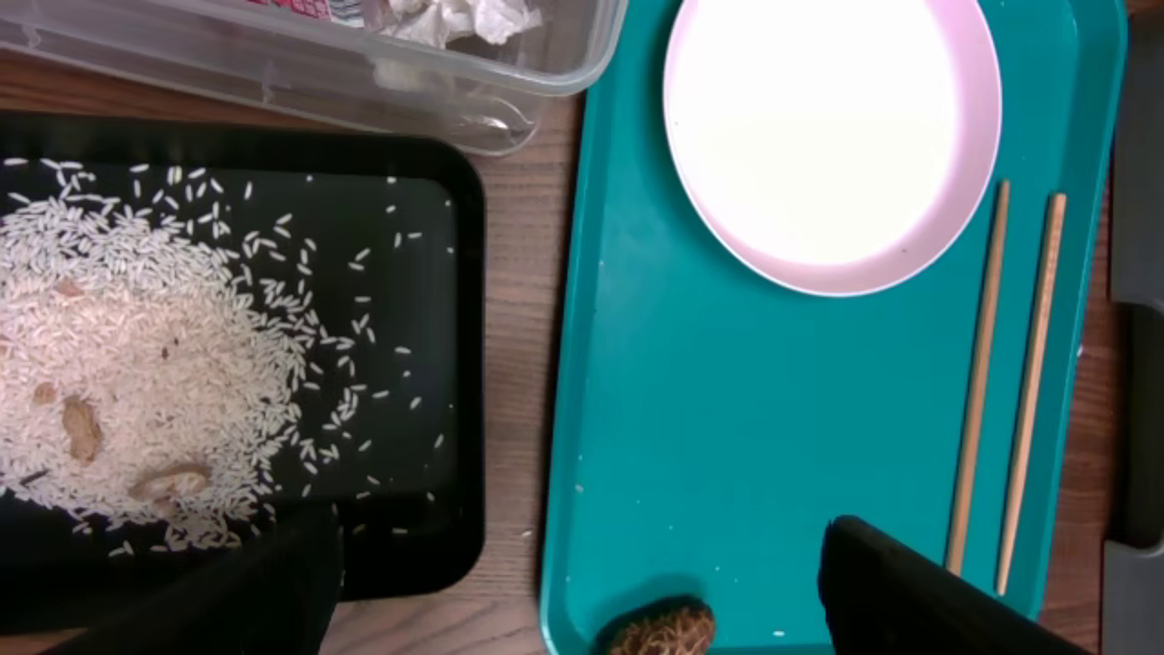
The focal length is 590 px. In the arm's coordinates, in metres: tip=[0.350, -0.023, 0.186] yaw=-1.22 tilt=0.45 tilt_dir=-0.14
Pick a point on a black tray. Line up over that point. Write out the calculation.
Black tray: at (66, 584)
Where the gripper would land: (491, 376)
Error right in the picture: about -0.175 m
Error up in the picture: about -0.082 m
Picture right, in the arm's axes = (cos(yaw), sin(yaw)) = (cos(-1.22), sin(-1.22)) = (0.344, -0.939)
Picture up, in the arm's axes = (-sin(yaw), cos(yaw)) = (0.939, 0.344)
Move = error right * picture right + error up * picture up = -0.175 * (0.344, -0.939) + (-0.082) * (0.939, 0.344) = (-0.137, 0.136) m
Goal = tip + move = (0.350, -0.023) + (-0.137, 0.136) = (0.213, 0.113) m
Distance to move = sqrt((-0.137)^2 + 0.136^2) = 0.193 m
Already lined up (within 0.02 m)? 0.193 >= 0.02, so no
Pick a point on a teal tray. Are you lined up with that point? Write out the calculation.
Teal tray: at (761, 401)
Where the gripper would land: (491, 376)
Error right in the picture: about 0.141 m
Error up in the picture: about -0.015 m
Picture right, in the arm's axes = (cos(yaw), sin(yaw)) = (cos(-1.22), sin(-1.22)) = (0.344, -0.939)
Picture up, in the arm's axes = (-sin(yaw), cos(yaw)) = (0.939, 0.344)
Move = error right * picture right + error up * picture up = 0.141 * (0.344, -0.939) + (-0.015) * (0.939, 0.344) = (0.034, -0.138) m
Goal = tip + move = (0.350, -0.023) + (0.034, -0.138) = (0.384, -0.161) m
Distance to move = sqrt(0.034^2 + (-0.138)^2) = 0.142 m
Lined up (within 0.02 m)? 0.142 >= 0.02, so no
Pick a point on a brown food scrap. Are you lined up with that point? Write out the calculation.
Brown food scrap: at (79, 417)
Where the gripper would land: (491, 376)
Error right in the picture: about -0.167 m
Error up in the picture: about -0.012 m
Picture right, in the arm's axes = (cos(yaw), sin(yaw)) = (cos(-1.22), sin(-1.22)) = (0.344, -0.939)
Picture up, in the arm's axes = (-sin(yaw), cos(yaw)) = (0.939, 0.344)
Move = error right * picture right + error up * picture up = -0.167 * (0.344, -0.939) + (-0.012) * (0.939, 0.344) = (-0.069, 0.153) m
Goal = tip + move = (0.350, -0.023) + (-0.069, 0.153) = (0.281, 0.130) m
Distance to move = sqrt((-0.069)^2 + 0.153^2) = 0.168 m
Lined up (within 0.02 m)? 0.168 >= 0.02, so no
